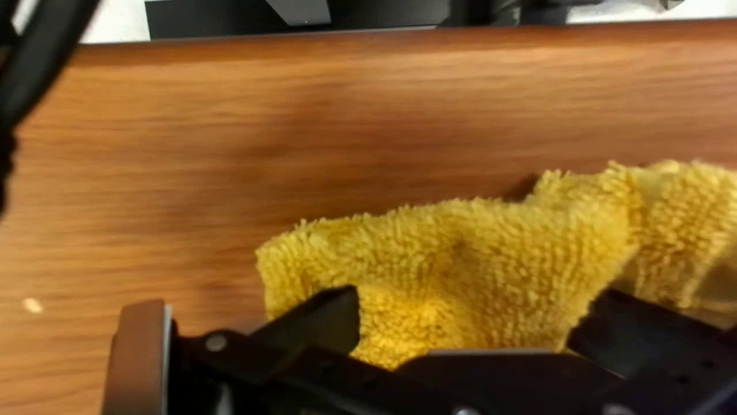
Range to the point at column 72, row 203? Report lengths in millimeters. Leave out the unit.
122
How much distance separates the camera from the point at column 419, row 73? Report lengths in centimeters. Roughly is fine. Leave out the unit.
11
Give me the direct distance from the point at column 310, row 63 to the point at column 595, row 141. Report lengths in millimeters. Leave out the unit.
83
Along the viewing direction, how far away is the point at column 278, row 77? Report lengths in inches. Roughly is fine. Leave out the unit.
4
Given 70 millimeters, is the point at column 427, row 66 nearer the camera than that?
No.
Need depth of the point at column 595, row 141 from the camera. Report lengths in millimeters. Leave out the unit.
121
